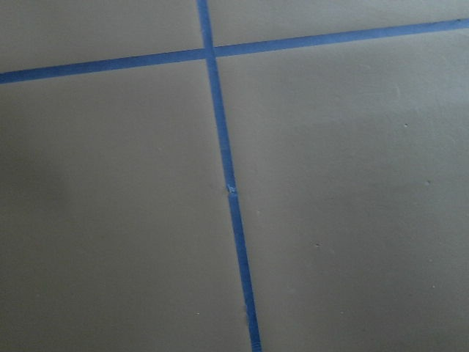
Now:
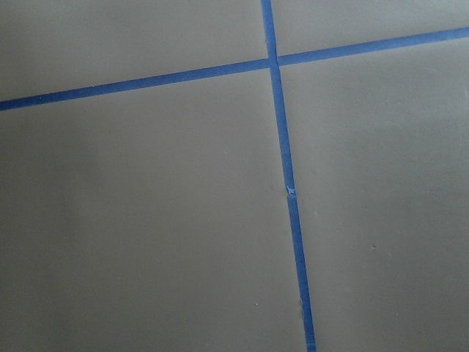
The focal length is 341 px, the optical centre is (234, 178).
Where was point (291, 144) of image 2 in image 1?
[230, 139]
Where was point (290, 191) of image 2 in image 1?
[231, 189]
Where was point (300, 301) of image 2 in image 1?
[244, 307]
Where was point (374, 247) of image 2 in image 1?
[317, 245]
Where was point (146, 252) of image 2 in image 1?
[68, 265]
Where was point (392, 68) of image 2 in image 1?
[328, 63]
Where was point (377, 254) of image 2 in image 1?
[320, 251]
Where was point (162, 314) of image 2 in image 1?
[89, 335]
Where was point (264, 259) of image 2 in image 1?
[204, 264]
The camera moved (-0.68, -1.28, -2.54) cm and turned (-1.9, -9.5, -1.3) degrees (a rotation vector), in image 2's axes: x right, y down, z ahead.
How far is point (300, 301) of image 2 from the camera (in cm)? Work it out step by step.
Match in image 1: (244, 307)
Lens distortion: small
Corrected for the turn = (244, 307) rotated by (1.9, 9.5, 1.3) degrees = (298, 297)
Parallax in y = 297 − 301 = -4 px, too small to triangulate
Depth ≈ 37.0 cm
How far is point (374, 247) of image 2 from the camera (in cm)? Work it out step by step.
Match in image 1: (317, 245)
Lens distortion: small
Corrected for the turn = (317, 245) rotated by (1.9, 9.5, 1.3) degrees = (378, 239)
Parallax in y = 239 − 247 = -8 px, too small to triangulate
Depth ≈ 36.3 cm
